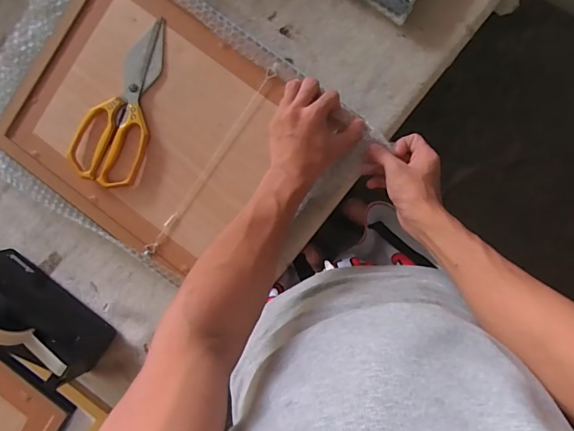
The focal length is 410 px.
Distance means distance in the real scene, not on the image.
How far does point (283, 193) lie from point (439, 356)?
0.213 metres

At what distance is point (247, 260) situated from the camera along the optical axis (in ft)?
1.153

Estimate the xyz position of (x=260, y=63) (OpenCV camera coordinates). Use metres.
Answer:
(-0.035, -0.193, 0.519)

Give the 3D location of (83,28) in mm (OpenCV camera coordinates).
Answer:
(-275, -252, 534)

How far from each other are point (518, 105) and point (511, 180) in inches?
8.91

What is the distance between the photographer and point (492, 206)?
1.347m

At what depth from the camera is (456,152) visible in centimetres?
123.9

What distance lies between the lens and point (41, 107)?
54.6 centimetres

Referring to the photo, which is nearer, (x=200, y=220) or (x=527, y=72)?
(x=200, y=220)

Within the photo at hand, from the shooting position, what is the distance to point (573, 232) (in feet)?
4.224

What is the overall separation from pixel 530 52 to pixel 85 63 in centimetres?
118.6

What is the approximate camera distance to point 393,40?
530 mm

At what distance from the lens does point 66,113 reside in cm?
53.9

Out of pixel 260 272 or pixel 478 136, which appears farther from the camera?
pixel 478 136

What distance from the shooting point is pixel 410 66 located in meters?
0.525

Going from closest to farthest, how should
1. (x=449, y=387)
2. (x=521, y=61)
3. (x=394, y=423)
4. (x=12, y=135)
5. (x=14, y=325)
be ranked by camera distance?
(x=394, y=423), (x=449, y=387), (x=14, y=325), (x=12, y=135), (x=521, y=61)

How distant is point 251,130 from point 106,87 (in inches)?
8.04

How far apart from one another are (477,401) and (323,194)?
33.3cm

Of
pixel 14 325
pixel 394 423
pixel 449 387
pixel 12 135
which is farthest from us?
pixel 12 135

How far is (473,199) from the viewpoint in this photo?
1.356 m

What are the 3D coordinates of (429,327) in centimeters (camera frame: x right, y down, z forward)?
(10.7, 8.5, 32.0)

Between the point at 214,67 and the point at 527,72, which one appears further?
the point at 527,72

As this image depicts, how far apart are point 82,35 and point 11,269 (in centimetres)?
33.5
